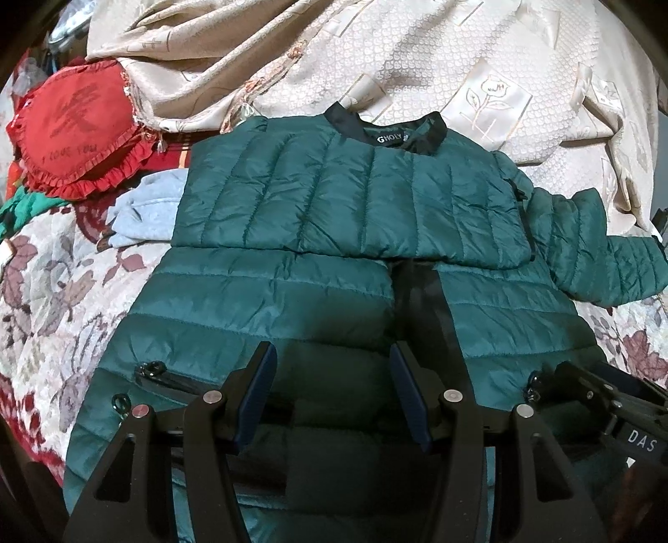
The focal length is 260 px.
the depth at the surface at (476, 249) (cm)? 21.6 cm
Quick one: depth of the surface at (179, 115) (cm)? 32.5 cm
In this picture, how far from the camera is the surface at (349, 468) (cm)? 10.1 cm
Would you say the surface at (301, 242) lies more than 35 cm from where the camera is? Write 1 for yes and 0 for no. 0
